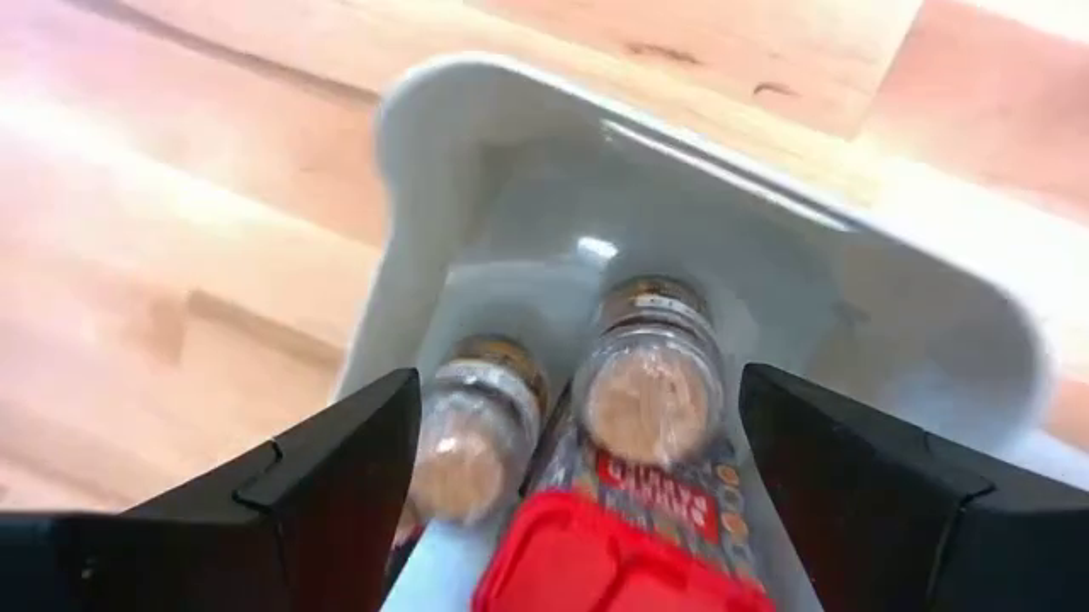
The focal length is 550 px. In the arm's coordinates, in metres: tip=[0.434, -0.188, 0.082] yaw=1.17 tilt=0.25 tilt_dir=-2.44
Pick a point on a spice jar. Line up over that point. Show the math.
Spice jar: at (649, 379)
Where the gripper would land: (611, 347)
Error right in the image ≈ 0.009 m
Error up in the image ≈ -0.006 m
Image right, in the arm's axes = (cos(yaw), sin(yaw)) = (cos(1.17), sin(1.17)) = (0.390, 0.921)
Image up, in the arm's axes = (-sin(yaw), cos(yaw)) = (-0.921, 0.390)
Move = error right × image right + error up × image up = 0.009 × (0.390, 0.921) + (-0.006) × (-0.921, 0.390) = (0.009, 0.006) m
New position = tip + move = (0.434, -0.188) + (0.009, 0.006) = (0.443, -0.182) m
Distance to move = √(0.009² + 0.006²) = 0.011 m
Lined up to begin with (within 0.02 m)? 0.011 < 0.02, so yes
